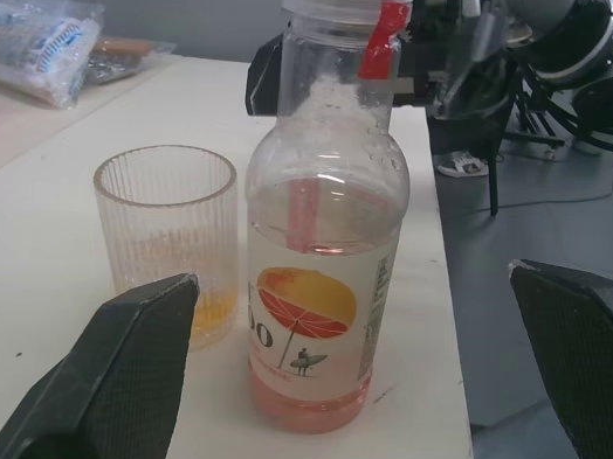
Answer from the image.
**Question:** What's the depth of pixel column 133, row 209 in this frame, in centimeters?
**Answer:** 20.8

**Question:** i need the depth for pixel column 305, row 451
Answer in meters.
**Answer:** 0.210

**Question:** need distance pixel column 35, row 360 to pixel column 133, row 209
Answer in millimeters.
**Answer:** 108

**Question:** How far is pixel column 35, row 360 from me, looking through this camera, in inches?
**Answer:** 9.6

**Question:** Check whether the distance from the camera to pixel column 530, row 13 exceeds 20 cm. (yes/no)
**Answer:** yes

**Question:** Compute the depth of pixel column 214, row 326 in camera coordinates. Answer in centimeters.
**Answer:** 25.5

